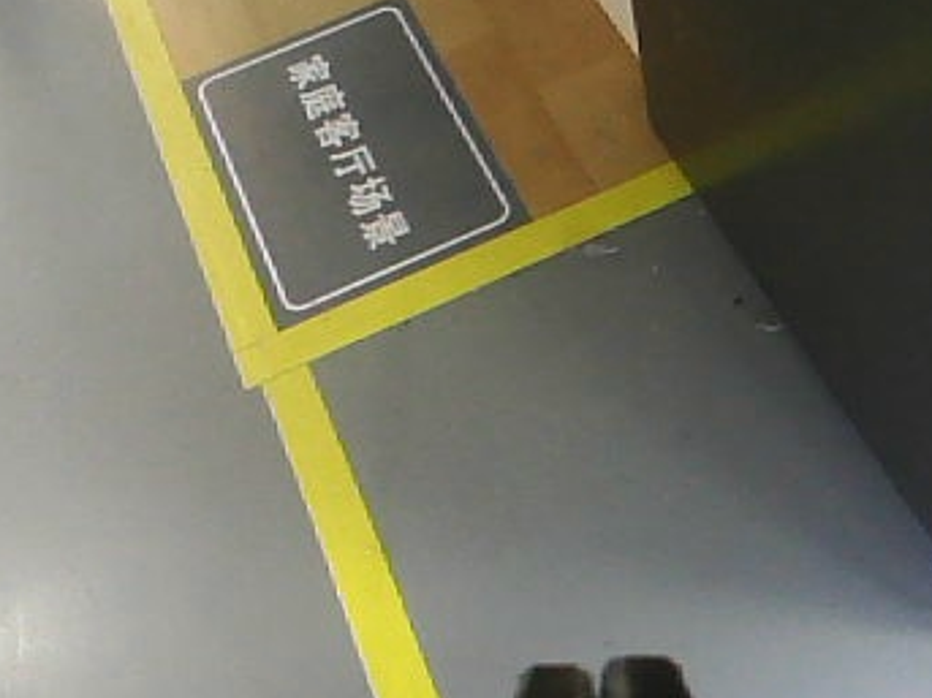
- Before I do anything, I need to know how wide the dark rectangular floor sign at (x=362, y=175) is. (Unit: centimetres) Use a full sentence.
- The dark rectangular floor sign at (x=362, y=175) is approximately 28.7 centimetres in width.
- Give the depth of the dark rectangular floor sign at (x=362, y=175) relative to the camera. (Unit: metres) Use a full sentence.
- In this image, the depth of the dark rectangular floor sign at (x=362, y=175) is roughly 1.525 metres.
